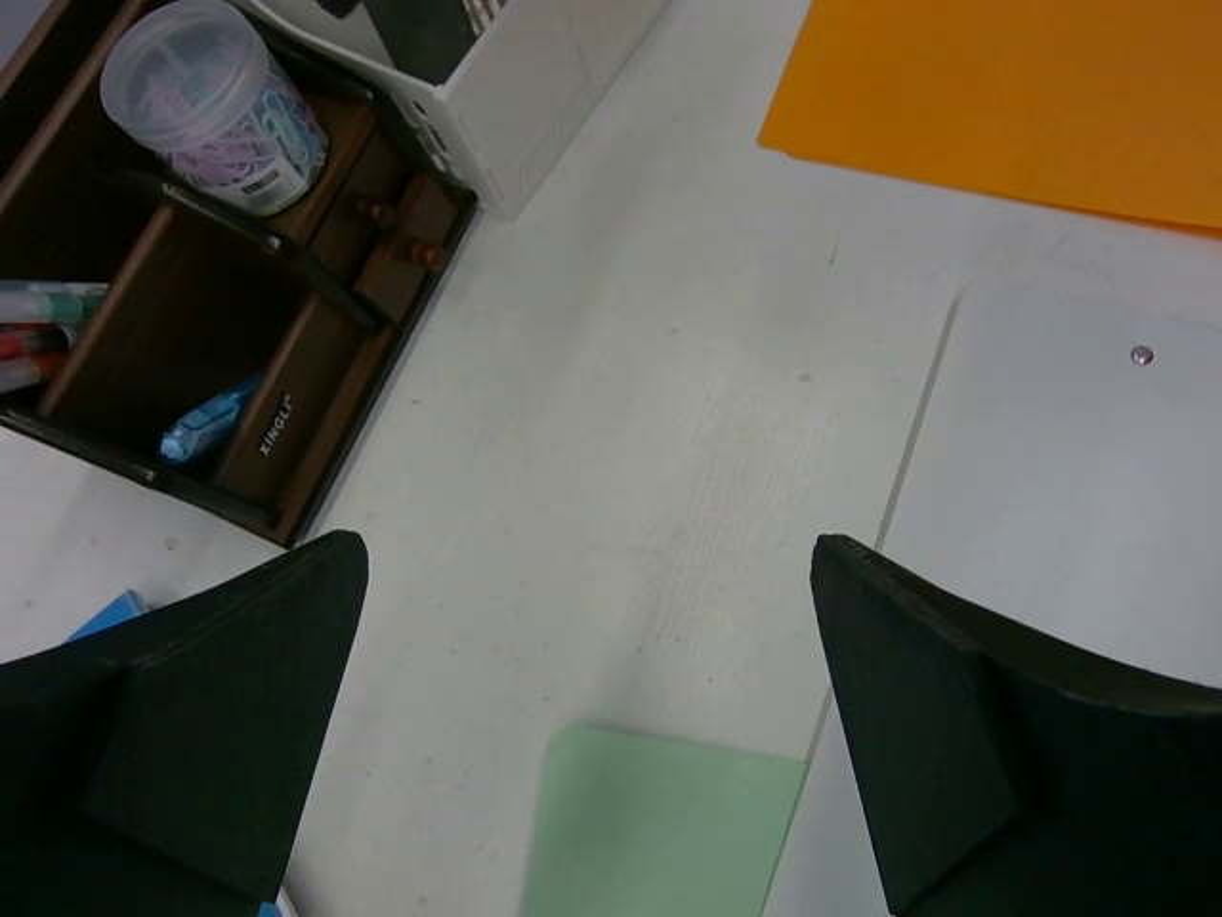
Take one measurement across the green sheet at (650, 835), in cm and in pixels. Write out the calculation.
Physical span ≈ 9.5 cm
Endpoints: (535, 818), (778, 854)
Apparent span = √((778 − 535)² + (854 − 818)²) = 246 px
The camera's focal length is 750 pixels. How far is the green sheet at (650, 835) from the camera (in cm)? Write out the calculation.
Depth = focal length × physical span / apparent span = 750 × 9.5 / 246 = 29.0 cm
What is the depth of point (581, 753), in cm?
30.0
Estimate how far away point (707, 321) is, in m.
0.347
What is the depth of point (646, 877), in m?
0.282
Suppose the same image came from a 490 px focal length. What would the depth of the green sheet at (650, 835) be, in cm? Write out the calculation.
Depth = focal length × physical span / apparent span = 490 × 9.5 / 246 = 18.9 cm
